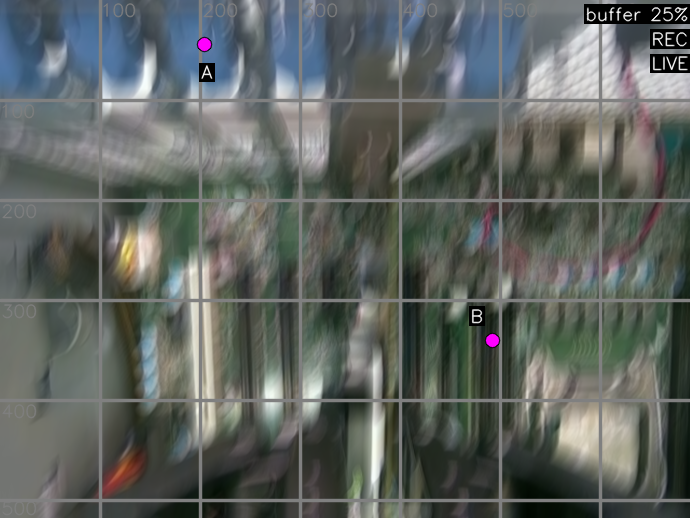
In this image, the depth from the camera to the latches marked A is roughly 8cm.
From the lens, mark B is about 22cm away.
